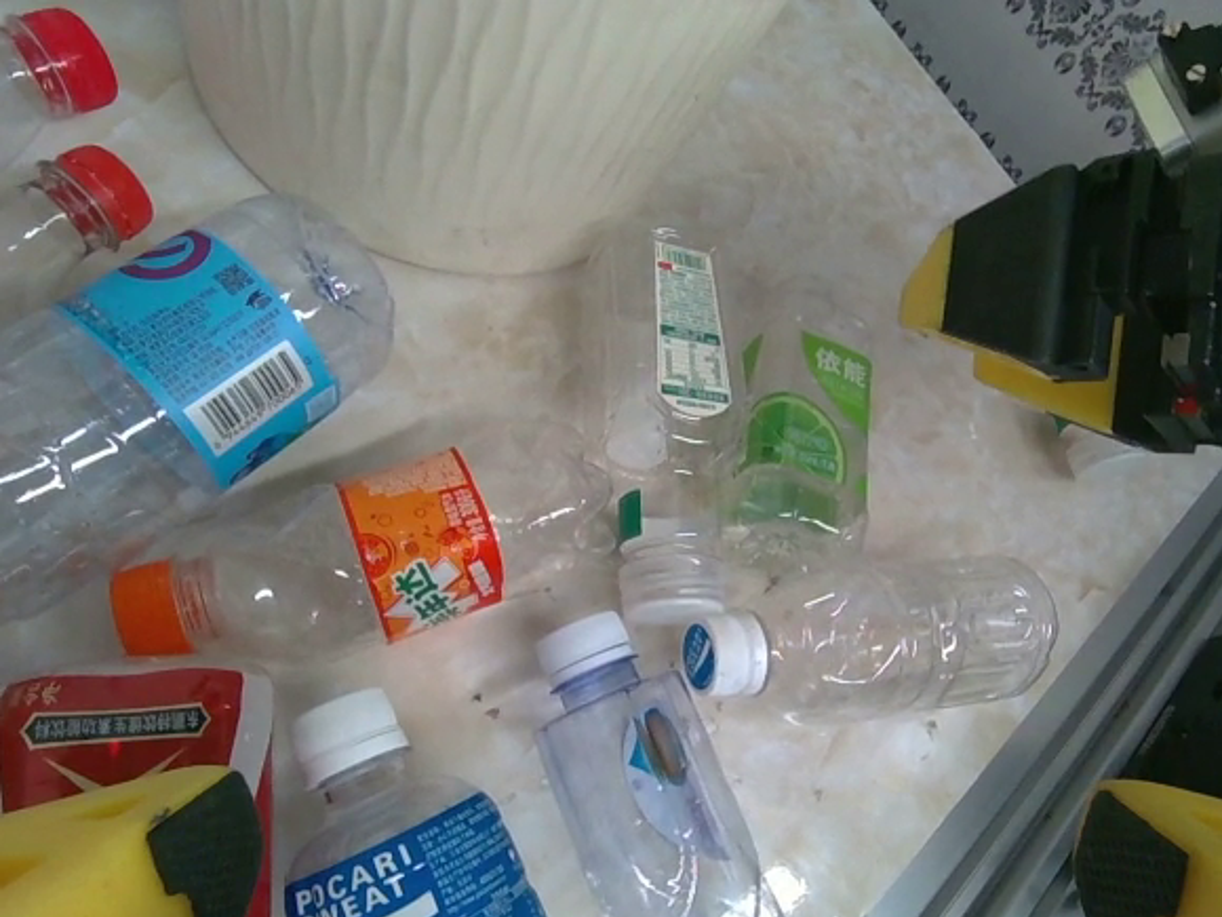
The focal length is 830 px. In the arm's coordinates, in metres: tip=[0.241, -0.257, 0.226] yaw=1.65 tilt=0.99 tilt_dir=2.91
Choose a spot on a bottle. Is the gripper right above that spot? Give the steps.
Bottle: pixel (414, 911)
Spot straight below the gripper: (421, 877)
Offset right in the image ≈ -0.001 m
Offset up in the image ≈ -0.008 m
Image right, in the arm's axes = (cos(yaw), sin(yaw)) = (cos(1.65), sin(1.65)) = (-0.079, 0.997)
Image up, in the arm's axes = (-sin(yaw), cos(yaw)) = (-0.997, -0.079)
Move = offset right × image right + offset up × image up = -0.001 × (-0.079, 0.997) + (-0.008) × (-0.997, -0.079) = (0.008, 0.000) m
Target = tip + move = (0.241, -0.257) + (0.008, 0.000) = (0.249, -0.257) m
Distance to move = √(0.008² + 0.000²) = 0.008 m
Lined up (within 0.02 m)? 0.008 < 0.02, so yes
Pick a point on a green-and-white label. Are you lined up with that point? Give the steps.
Green-and-white label: pixel (690, 338)
Spot straight below the gripper: (421, 877)
Offset right in the image ≈ 0.077 m
Offset up in the image ≈ 0.199 m
Image right, in the arm's axes = (cos(yaw), sin(yaw)) = (cos(1.65), sin(1.65)) = (-0.079, 0.997)
Image up, in the arm's axes = (-sin(yaw), cos(yaw)) = (-0.997, -0.079)
Move = offset right × image right + offset up × image up = 0.077 × (-0.079, 0.997) + 0.199 × (-0.997, -0.079) = (-0.204, 0.061) m
Target = tip + move = (0.241, -0.257) + (-0.204, 0.061) = (0.037, -0.196) m
Distance to move = √((-0.204)² + 0.061²) = 0.213 m
Lined up (within 0.02 m)? 0.213 ≥ 0.02, so no
